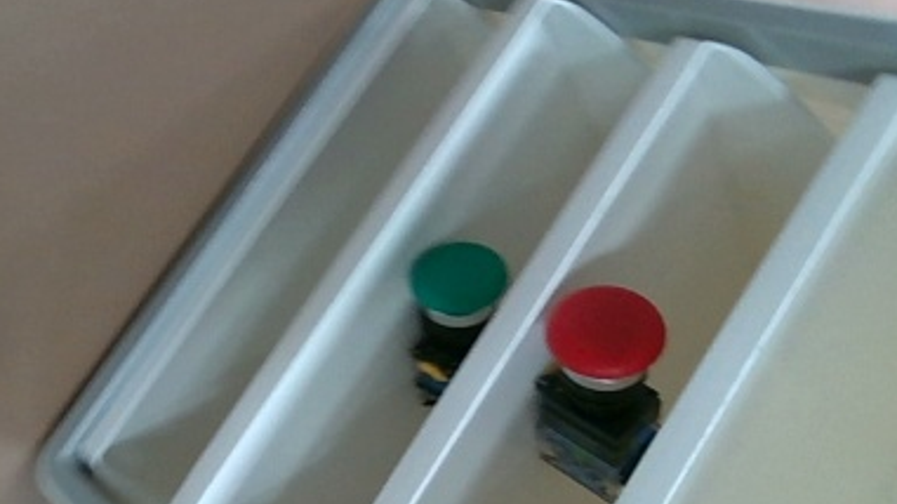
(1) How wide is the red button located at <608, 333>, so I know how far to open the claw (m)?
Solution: 0.037m wide.
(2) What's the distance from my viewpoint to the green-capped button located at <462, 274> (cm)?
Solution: It's roughly 36.2cm from the lens.
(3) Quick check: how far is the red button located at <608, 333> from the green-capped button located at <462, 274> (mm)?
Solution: Roughly 78mm.
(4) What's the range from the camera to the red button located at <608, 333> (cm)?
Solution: It's roughly 29.8cm from the lens.
